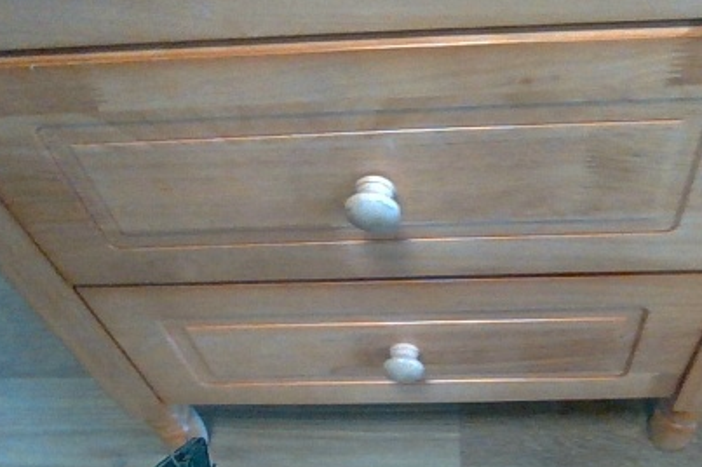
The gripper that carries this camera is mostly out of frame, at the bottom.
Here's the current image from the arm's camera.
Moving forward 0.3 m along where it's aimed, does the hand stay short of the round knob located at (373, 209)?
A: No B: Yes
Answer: A
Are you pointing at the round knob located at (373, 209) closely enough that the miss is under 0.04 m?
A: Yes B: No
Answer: B
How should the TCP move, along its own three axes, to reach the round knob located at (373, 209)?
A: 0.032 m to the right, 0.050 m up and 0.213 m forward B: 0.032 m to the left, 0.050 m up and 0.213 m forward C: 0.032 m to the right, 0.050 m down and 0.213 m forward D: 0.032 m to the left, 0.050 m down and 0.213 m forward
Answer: D
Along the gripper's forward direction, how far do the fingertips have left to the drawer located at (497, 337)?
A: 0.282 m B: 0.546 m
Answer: A
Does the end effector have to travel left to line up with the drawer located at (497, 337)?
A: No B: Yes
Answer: A
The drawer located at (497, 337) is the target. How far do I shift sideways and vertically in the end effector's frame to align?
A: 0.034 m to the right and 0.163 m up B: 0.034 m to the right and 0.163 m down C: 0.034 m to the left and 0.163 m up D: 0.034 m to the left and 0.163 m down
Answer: B
